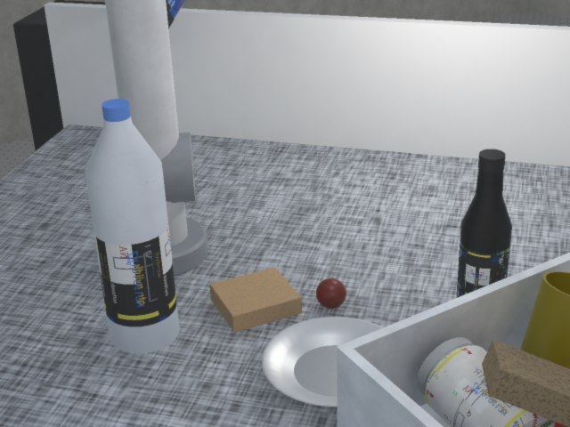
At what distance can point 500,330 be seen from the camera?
3.428ft

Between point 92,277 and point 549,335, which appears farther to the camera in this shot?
point 92,277

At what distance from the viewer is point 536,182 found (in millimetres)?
1503

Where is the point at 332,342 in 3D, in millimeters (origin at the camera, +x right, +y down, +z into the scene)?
(58, 158, 1128)

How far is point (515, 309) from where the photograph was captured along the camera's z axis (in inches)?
41.10

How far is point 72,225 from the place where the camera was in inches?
56.18

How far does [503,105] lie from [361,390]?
77.4 cm

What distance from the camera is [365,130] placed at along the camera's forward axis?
1.62m

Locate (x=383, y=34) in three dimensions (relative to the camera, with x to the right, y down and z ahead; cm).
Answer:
(16.4, -29.9, 153.4)

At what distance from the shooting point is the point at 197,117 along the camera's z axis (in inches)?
67.15

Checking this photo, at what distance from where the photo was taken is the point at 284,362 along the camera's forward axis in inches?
42.90

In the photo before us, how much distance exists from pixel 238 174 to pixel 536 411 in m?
0.82

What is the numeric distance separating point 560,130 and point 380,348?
73.6 cm

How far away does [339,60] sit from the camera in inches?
62.04

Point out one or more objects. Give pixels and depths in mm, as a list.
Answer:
- ball [330, 293]: 1178 mm
- box [255, 299]: 1182 mm

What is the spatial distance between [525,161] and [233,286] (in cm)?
62.6

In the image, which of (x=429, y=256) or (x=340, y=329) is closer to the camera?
(x=340, y=329)

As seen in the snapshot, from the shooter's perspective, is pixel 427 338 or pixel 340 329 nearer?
pixel 427 338
